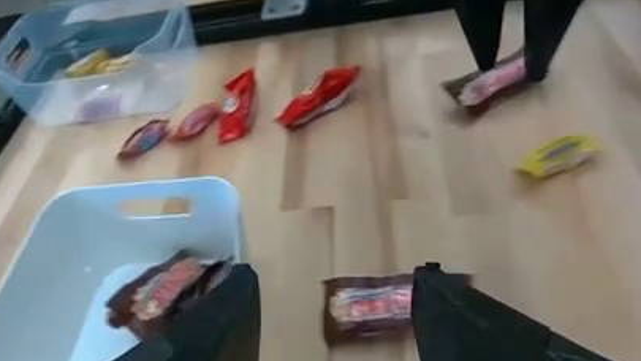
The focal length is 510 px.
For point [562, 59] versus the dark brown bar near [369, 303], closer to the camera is the dark brown bar near [369, 303].
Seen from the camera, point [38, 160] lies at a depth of 506 mm.
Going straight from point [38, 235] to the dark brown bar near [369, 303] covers 216 mm.
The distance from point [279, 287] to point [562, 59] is 339 mm.
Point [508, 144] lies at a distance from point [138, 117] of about 361 mm.
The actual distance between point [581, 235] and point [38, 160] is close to 490 mm.
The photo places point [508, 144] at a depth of 420 mm.
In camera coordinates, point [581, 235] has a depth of 350 mm.
